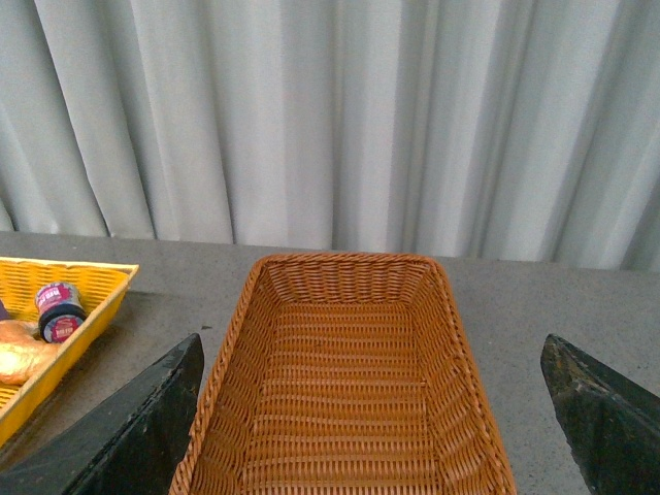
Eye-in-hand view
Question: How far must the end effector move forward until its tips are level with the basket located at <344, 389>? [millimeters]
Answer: 226mm.

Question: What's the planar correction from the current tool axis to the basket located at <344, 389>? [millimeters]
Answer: Right 6mm, down 271mm.

